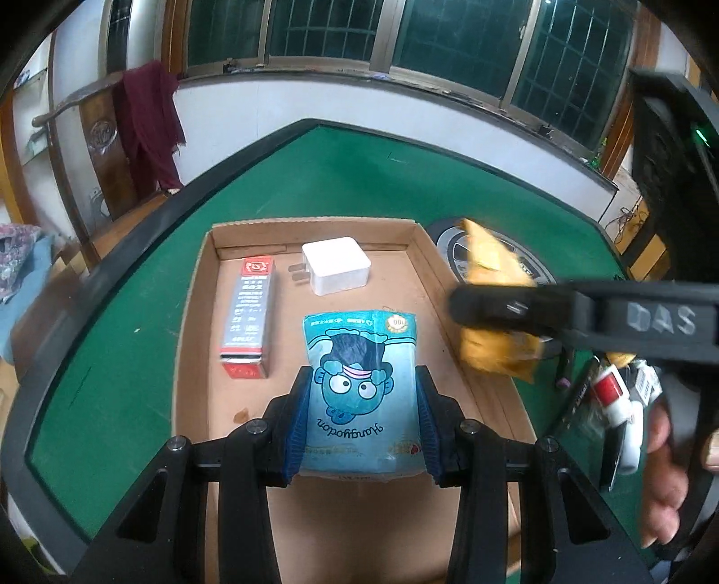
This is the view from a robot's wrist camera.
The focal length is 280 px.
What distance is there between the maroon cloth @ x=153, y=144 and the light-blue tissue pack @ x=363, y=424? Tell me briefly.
roughly 992 mm
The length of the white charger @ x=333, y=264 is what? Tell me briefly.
I'd guess 68 mm.
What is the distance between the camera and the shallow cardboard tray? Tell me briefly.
122 mm, roughly.
